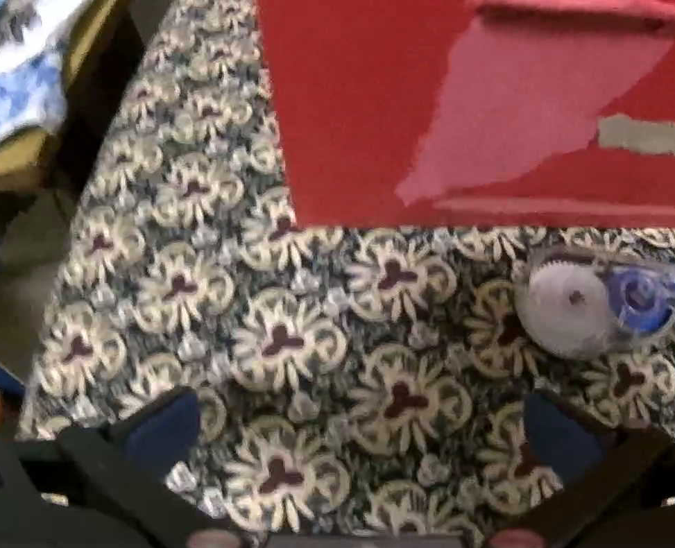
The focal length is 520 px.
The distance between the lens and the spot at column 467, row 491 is 163 mm.
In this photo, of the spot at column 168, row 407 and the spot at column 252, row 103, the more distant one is the spot at column 252, row 103.
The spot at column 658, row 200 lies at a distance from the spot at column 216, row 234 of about 192 mm.
